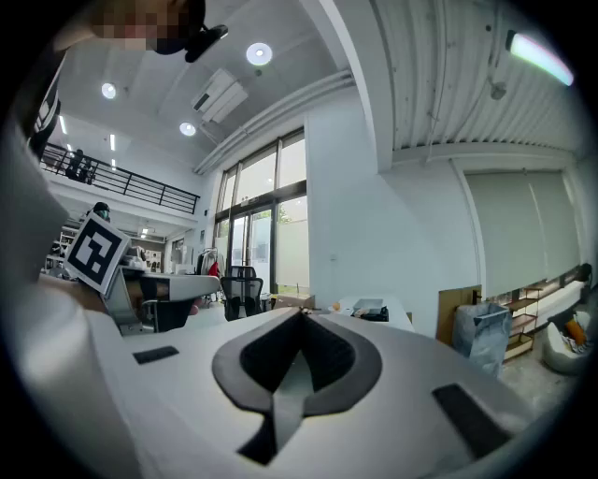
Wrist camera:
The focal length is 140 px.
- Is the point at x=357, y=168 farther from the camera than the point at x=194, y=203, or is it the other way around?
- the point at x=194, y=203
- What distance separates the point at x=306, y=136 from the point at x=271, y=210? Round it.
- around 1.8 metres
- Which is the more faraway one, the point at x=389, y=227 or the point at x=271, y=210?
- the point at x=271, y=210
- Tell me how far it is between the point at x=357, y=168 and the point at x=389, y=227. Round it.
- around 1.0 metres
